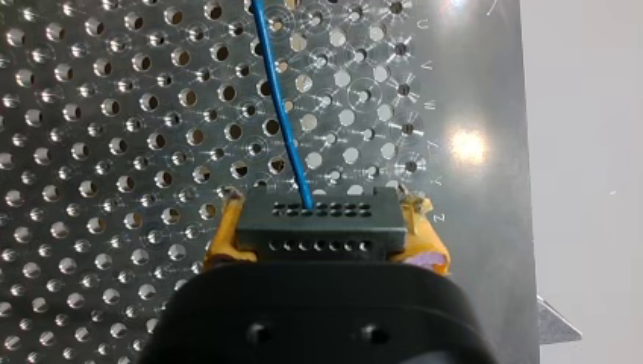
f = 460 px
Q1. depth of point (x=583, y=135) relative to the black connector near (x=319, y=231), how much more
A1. Point (x=583, y=135) sits 15.0 centimeters further back.

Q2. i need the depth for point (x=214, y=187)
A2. Looks like 25.8 centimeters.

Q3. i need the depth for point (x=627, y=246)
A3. Point (x=627, y=246) sits about 27.7 centimeters away.

